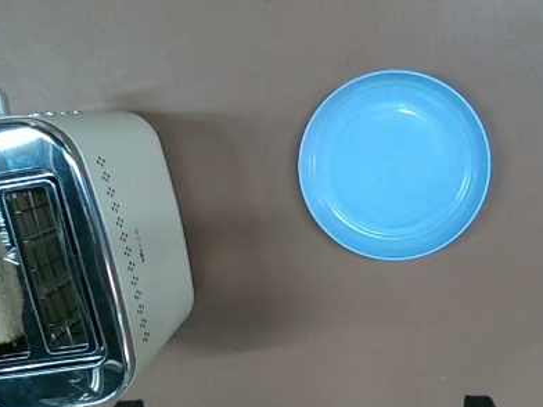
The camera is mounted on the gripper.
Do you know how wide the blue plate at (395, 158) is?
20.0 centimetres
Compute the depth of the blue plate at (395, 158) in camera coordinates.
57.2 centimetres
